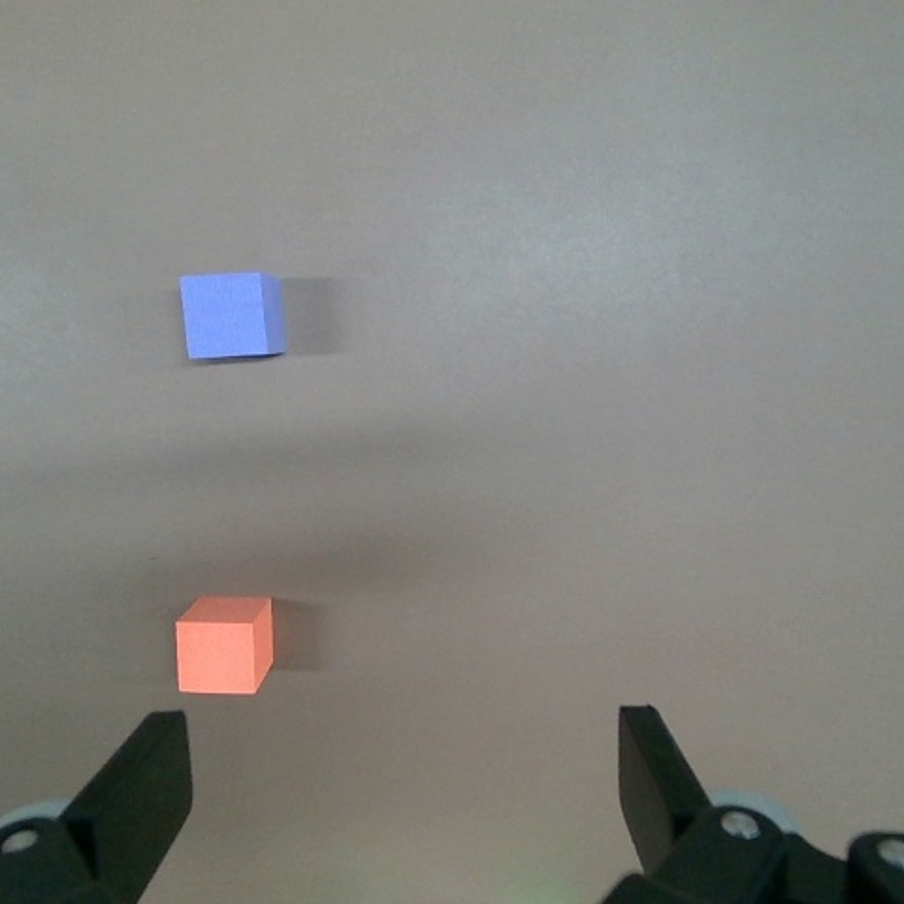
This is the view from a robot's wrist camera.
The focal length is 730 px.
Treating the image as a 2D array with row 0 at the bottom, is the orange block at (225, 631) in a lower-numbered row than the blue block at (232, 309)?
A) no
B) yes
B
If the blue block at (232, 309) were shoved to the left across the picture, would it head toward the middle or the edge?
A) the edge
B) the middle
A
